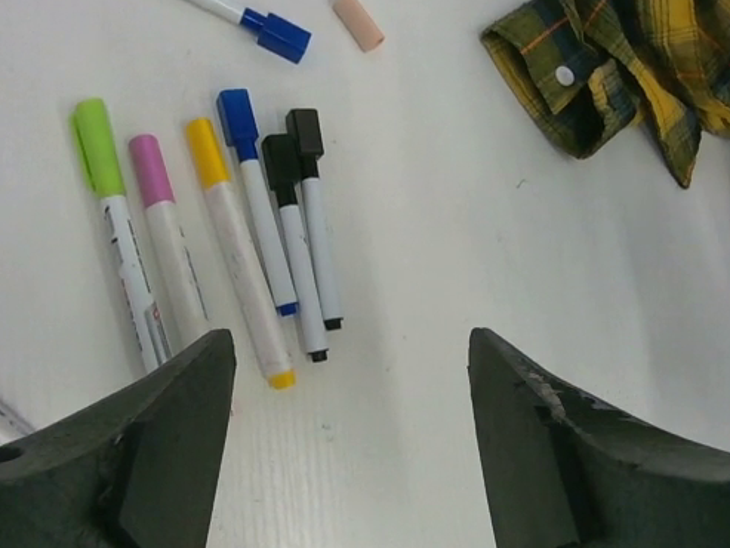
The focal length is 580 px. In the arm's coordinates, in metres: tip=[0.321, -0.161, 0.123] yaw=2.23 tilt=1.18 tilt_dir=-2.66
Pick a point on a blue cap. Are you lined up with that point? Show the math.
Blue cap: pixel (282, 37)
Going straight down, the gripper lands at: (250, 375)
Gap right in the image ~ 0.004 m
Gap up in the image ~ 0.157 m
Image right, in the arm's axes = (cos(yaw), sin(yaw)) = (cos(2.23), sin(2.23)) = (-0.612, 0.790)
Image up, in the arm's axes = (-sin(yaw), cos(yaw)) = (-0.790, -0.612)
Move = gap right * image right + gap up * image up = 0.004 * (-0.612, 0.790) + 0.157 * (-0.790, -0.612) = (-0.126, -0.093) m
Target = tip + move = (0.321, -0.161) + (-0.126, -0.093) = (0.195, -0.254) m
Length of the move = sqrt((-0.126)**2 + (-0.093)**2) = 0.157 m
Lined up (within 0.02 m)? 0.157 >= 0.02, so no
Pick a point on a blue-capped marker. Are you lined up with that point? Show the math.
Blue-capped marker: pixel (239, 123)
Going straight down, the gripper lands at: (250, 375)
Gap right in the image ~ -0.013 m
Gap up in the image ~ 0.109 m
Image right, in the arm's axes = (cos(yaw), sin(yaw)) = (cos(2.23), sin(2.23)) = (-0.612, 0.790)
Image up, in the arm's axes = (-sin(yaw), cos(yaw)) = (-0.790, -0.612)
Move = gap right * image right + gap up * image up = -0.013 * (-0.612, 0.790) + 0.109 * (-0.790, -0.612) = (-0.078, -0.077) m
Target = tip + move = (0.321, -0.161) + (-0.078, -0.077) = (0.243, -0.238) m
Length of the move = sqrt((-0.078)**2 + (-0.077)**2) = 0.110 m
Lined up (within 0.02 m)? 0.110 >= 0.02, so no
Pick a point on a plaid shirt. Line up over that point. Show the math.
Plaid shirt: pixel (680, 19)
Going straight down, the gripper lands at: (250, 375)
Gap right in the image ~ 0.236 m
Gap up in the image ~ 0.210 m
Image right, in the arm's axes = (cos(yaw), sin(yaw)) = (cos(2.23), sin(2.23)) = (-0.612, 0.790)
Image up, in the arm's axes = (-sin(yaw), cos(yaw)) = (-0.790, -0.612)
Move = gap right * image right + gap up * image up = 0.236 * (-0.612, 0.790) + 0.210 * (-0.790, -0.612) = (-0.310, 0.058) m
Target = tip + move = (0.321, -0.161) + (-0.310, 0.058) = (0.011, -0.103) m
Length of the move = sqrt((-0.310)**2 + 0.058**2) = 0.315 m
Lined up before the move (within 0.02 m)? 0.315 >= 0.02, so no
